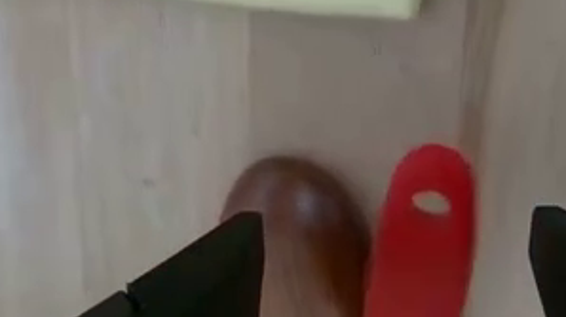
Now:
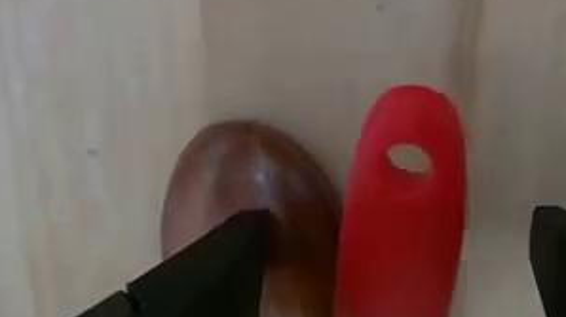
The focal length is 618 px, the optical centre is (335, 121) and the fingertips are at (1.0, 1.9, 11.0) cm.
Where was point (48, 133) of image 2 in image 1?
[110, 164]
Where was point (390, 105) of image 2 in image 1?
[414, 160]
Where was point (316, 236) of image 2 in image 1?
[347, 260]
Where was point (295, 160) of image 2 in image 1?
[330, 192]
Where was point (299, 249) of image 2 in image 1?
[332, 272]
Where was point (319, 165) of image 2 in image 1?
[352, 197]
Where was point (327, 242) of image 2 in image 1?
[358, 262]
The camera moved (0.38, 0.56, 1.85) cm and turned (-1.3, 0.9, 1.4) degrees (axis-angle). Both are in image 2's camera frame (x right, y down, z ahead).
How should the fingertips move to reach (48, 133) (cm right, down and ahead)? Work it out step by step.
Match in image 1: (110, 164)
Lens distortion: small
With the camera's turn undone = (110, 164) rotated by (1.3, -0.9, -1.4) degrees = (100, 156)
Shift in x = 100 - 48 = 52 px
Pixels from centre = 100 - 335 = -235 px
Depth = (focal length × move right - pixels from centre × move ahead) / shift = (618 × 0.38 - (-235) × 1.85) / 52 = (234.84 - (-434.75)) / 52 = 669.59 / 52 = 12.9 cm
Right of the camera = (x - centre x) × depth / focal length = (48 - 335) × 12.9 / 618 = -6.0 cm
Down from the camera = (y - centre y) × depth / focal length = (133 - 121) × 12.9 / 618 = 0.3 cm
From the fingertips = (right, down, depth) - fingertips = (-6.0, 0.3, 12.9) - (1.0, 1.9, 11.0) = (-7.0, -1.6, 1.9) cm
Would the fingertips close on that exact spot? no
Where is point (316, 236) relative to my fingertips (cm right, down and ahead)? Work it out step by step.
Match in image 1: (347, 260)
Lens distortion: small
With the camera's turn undone = (347, 260) rotated by (1.3, -0.9, -1.4) degrees = (340, 245)
Shift in x = 340 - 316 = 24 px
Pixels from centre = 340 - 335 = 5 px
Depth = (focal length × move right - pixels from centre × move ahead) / shift = (618 × 0.38 - 5 × 1.85) / 24 = (234.84 - 9.25) / 24 = 225.59 / 24 = 9.4 cm
Right of the camera = (x - centre x) × depth / focal length = (316 - 335) × 9.4 / 618 = -0.3 cm
Down from the camera = (y - centre y) × depth / focal length = (236 - 121) × 9.4 / 618 = 1.7 cm
From the fingertips = (right, down, depth) - fingertips = (-0.3, 1.7, 9.4) - (1.0, 1.9, 11.0) = (-1.3, -0.2, -1.6) cm
Would the fingertips close on that exact spot? yes
